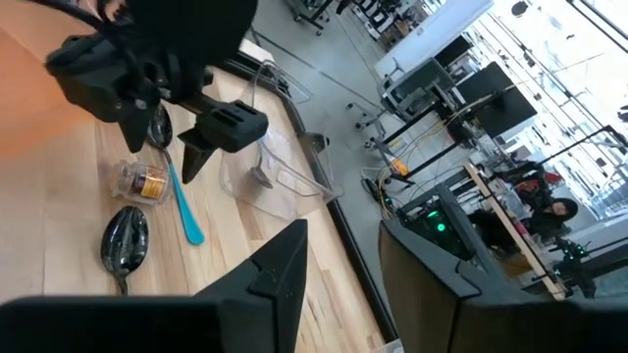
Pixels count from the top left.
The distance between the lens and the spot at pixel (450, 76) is 3.44 m.
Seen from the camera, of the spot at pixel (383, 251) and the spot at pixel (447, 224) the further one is the spot at pixel (447, 224).
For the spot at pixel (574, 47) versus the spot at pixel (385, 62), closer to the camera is the spot at pixel (574, 47).
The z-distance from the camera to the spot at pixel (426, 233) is 2.92 m.
